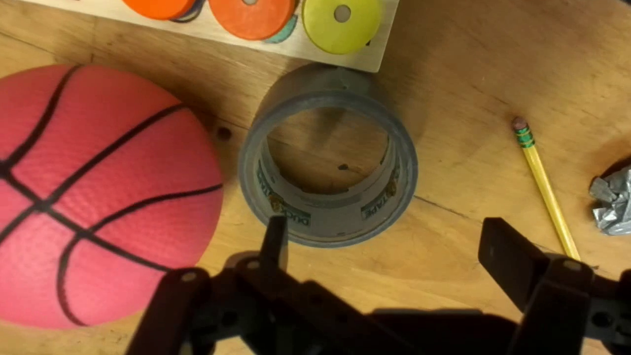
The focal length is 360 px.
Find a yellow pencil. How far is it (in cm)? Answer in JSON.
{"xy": [520, 124], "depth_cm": 20.9}
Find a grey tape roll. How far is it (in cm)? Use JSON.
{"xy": [336, 221], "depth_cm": 21.4}
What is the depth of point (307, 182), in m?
0.240
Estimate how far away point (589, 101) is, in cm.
20.7
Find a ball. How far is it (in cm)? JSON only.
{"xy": [110, 178], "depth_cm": 14.6}
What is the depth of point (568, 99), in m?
0.207
